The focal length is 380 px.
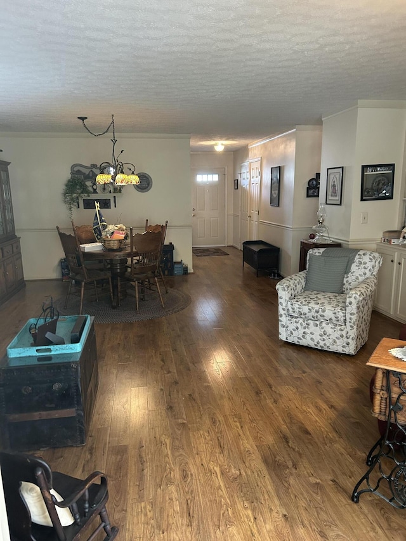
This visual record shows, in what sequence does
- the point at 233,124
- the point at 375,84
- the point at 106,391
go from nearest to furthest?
the point at 106,391 < the point at 375,84 < the point at 233,124

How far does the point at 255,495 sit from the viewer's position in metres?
1.99

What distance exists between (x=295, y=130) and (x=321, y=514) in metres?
5.41

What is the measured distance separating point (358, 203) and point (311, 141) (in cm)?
184

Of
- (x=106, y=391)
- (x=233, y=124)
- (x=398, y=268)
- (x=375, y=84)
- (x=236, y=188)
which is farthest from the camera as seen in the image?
(x=236, y=188)

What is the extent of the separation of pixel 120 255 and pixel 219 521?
347 centimetres

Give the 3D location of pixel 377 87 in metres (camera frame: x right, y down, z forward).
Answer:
(1.75, -1.83, 3.83)

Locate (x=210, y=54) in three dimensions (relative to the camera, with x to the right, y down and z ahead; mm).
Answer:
(57, -1547, 2740)

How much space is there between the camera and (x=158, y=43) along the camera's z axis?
2529 mm

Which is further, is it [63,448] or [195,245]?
[195,245]

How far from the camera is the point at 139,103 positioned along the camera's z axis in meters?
4.27

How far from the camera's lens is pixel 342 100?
14.3ft

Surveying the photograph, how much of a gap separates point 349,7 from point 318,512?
8.71 feet

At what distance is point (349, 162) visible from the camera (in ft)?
15.4

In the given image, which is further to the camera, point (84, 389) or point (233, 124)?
point (233, 124)

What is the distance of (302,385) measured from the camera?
3080mm

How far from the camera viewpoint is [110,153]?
6.64 meters

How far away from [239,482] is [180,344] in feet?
6.40

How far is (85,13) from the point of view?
82.4 inches

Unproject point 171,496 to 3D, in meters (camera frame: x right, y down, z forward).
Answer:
(-0.16, 1.17, 1.98)

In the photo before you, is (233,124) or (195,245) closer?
(233,124)

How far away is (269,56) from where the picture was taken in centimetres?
281

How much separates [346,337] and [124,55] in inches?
117
